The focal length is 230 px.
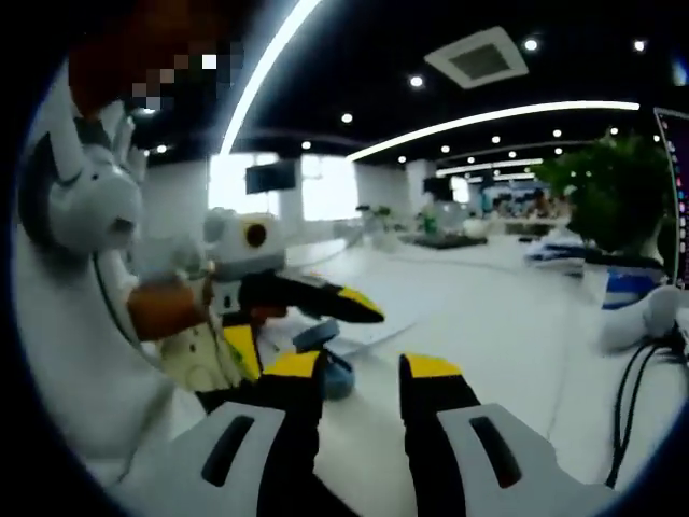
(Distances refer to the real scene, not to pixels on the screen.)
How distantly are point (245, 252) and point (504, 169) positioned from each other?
6176mm

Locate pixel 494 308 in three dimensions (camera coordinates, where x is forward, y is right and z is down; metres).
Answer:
(0.253, 0.179, 0.074)

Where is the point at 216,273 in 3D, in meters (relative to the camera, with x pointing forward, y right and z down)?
(0.200, -0.141, 0.022)

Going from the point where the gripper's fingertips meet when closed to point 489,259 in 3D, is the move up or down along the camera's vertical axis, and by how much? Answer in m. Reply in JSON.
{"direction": "up", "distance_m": 0.035}

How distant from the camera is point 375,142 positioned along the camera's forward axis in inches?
192.21

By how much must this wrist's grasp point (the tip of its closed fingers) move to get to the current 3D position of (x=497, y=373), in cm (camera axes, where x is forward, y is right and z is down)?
(1.0, 10.1, 4.2)

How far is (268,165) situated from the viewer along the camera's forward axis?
2260 mm

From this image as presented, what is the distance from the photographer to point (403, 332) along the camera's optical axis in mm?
237

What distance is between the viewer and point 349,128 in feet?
14.15

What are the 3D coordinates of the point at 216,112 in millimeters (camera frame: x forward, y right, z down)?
(2640, -2225, -2209)

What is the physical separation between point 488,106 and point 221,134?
183.44 inches

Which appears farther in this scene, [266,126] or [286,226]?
[286,226]

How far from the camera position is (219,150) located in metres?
3.71

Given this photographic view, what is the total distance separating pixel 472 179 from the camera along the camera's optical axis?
16.154ft

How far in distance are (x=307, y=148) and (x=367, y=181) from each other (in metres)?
1.73

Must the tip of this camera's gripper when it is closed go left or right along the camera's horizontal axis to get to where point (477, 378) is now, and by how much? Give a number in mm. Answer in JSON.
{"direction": "right", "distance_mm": 82}

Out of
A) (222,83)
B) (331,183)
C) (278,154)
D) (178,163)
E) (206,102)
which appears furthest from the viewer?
(331,183)

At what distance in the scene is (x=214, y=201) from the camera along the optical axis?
3731mm

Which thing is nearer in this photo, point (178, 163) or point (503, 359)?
point (503, 359)

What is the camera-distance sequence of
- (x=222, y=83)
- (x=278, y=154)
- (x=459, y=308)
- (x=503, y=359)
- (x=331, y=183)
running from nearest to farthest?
(x=503, y=359) → (x=459, y=308) → (x=222, y=83) → (x=278, y=154) → (x=331, y=183)

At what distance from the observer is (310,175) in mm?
4858

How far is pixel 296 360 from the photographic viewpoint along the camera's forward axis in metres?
0.09

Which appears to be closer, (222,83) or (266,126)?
(222,83)

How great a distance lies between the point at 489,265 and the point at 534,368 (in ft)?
1.27

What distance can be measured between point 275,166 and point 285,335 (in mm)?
2406

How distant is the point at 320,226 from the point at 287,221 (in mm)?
729

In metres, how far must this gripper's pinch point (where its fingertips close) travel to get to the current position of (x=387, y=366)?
0.07
